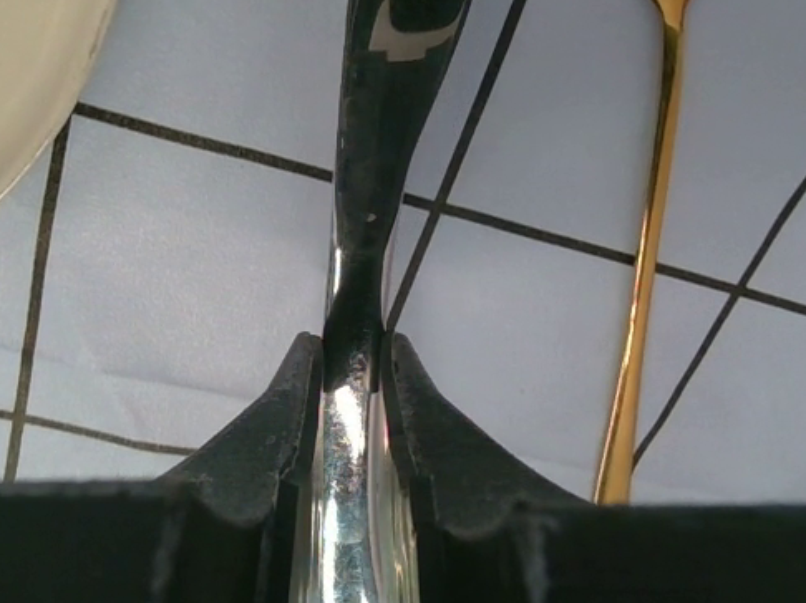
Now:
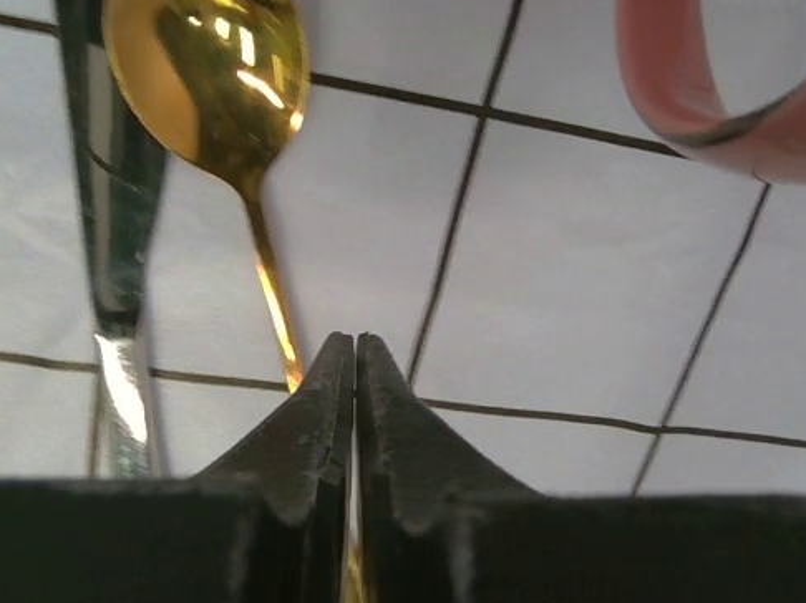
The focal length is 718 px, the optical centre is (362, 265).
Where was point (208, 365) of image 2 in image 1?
[550, 219]
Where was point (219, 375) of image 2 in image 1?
[558, 233]
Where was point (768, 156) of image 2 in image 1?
out of view
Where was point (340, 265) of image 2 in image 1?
[727, 119]
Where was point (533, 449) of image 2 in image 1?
out of view
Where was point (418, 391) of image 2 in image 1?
[756, 283]
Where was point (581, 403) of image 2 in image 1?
out of view
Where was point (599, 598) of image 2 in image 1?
on the gripper
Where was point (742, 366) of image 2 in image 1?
out of view
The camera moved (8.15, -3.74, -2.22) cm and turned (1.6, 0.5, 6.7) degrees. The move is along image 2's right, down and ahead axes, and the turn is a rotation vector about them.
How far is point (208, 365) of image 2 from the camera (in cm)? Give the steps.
In image 1: (550, 219)
Lens distortion: small
Without the rotation = (550, 219) rotated by (-1.6, -0.5, -6.7) degrees = (538, 218)
Disparity in x = 538 - 208 = 330 px
Pixels from centre = 538 - 362 = 176 px
Depth = (focal length * move right - pixels from centre * move ahead) / disparity = (718 * 8.15 - 176 * (-2.22)) / 330 = (5851.7 - (-390.72)) / 330 = 6242.42 / 330 = 18.9 cm
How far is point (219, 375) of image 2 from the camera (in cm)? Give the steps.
In image 1: (558, 233)
Lens distortion: small
Without the rotation = (558, 233) rotated by (-1.6, -0.5, -6.7) degrees = (547, 231)
Disparity in x = 547 - 219 = 328 px
Pixels from centre = 547 - 362 = 185 px
Depth = (focal length * move right - pixels from centre * move ahead) / disparity = (718 * 8.15 - 185 * (-2.22)) / 328 = (5851.7 - (-410.7)) / 328 = 6262.4 / 328 = 19.1 cm
